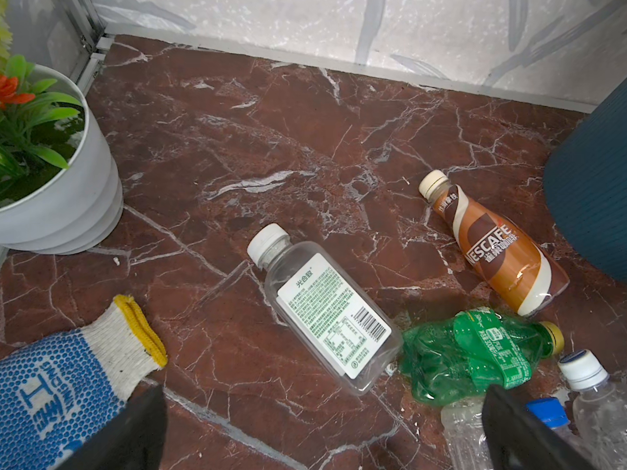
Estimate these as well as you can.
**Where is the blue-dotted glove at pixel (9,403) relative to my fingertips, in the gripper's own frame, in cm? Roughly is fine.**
The TCP reaches the blue-dotted glove at pixel (9,403) after a tool-frame translation of 25 cm to the left, 15 cm down and 11 cm forward.

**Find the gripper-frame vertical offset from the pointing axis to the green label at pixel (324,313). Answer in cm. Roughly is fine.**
The TCP, moving up or down in the gripper frame to center on the green label at pixel (324,313), needs to go 11 cm down.

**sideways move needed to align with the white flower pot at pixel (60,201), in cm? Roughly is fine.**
Close to 19 cm to the left.

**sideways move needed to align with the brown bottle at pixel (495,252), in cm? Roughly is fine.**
Close to 17 cm to the right.

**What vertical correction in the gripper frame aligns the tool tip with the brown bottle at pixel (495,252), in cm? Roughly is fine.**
The gripper's vertical error to the brown bottle at pixel (495,252), expressed in its own frame, is 8 cm down.

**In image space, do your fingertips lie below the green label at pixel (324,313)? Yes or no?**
Yes.

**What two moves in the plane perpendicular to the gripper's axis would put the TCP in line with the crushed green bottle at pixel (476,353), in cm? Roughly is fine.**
Move the gripper 14 cm to the right and 14 cm down.

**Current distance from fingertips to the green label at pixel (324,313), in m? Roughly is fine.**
Something like 0.19 m.

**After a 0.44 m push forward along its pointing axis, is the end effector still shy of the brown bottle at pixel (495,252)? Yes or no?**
no

